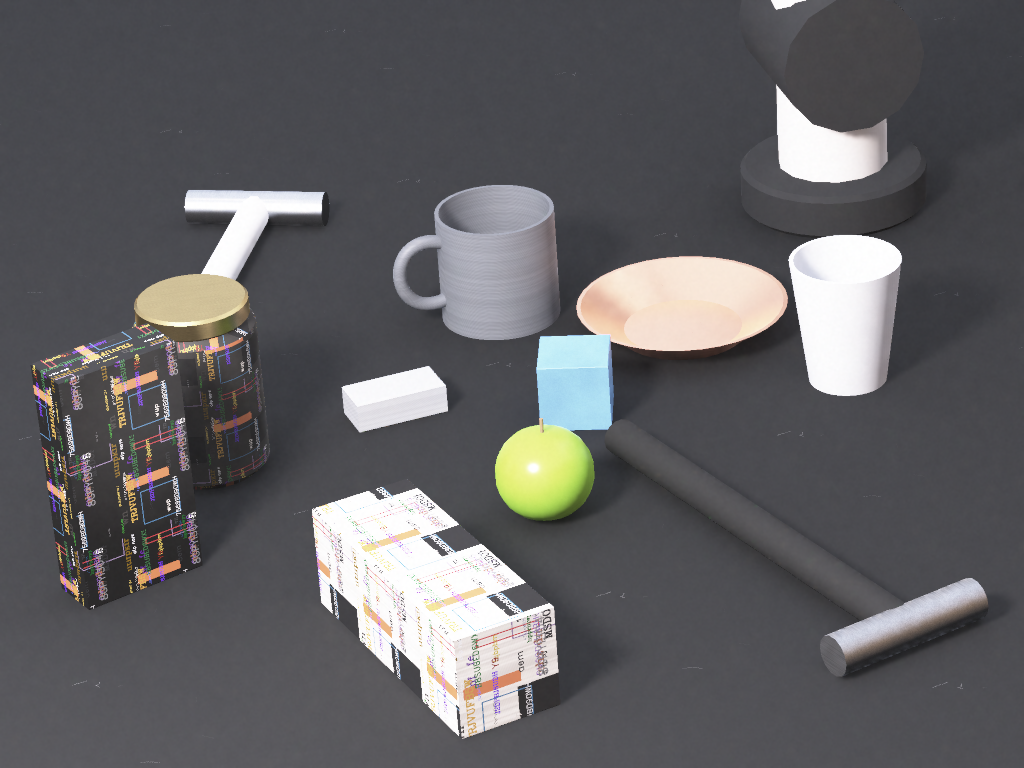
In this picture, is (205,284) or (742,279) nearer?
(205,284)

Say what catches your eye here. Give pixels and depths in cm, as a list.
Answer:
- mug (490, 263): 262.9 cm
- block (394, 399): 254.2 cm

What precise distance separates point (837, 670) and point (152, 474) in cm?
46.1

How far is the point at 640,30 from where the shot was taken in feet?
10.392

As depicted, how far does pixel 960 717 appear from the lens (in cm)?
217.8

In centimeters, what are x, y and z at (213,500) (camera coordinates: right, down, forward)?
(-20.2, 7.9, 247.2)

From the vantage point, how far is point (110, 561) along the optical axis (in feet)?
7.706

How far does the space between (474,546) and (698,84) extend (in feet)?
2.926

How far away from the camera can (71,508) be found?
2322 mm

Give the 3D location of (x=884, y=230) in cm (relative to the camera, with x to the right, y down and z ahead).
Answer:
(28.4, -11.7, 278.0)

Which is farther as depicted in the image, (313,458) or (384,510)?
(313,458)

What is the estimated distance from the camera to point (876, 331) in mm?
2523

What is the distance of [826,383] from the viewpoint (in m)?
2.548

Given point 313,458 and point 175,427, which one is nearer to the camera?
point 175,427

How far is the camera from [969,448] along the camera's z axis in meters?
2.469

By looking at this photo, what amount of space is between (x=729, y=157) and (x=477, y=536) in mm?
617

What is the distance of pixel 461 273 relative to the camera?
8.668 ft

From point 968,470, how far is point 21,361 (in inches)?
27.94
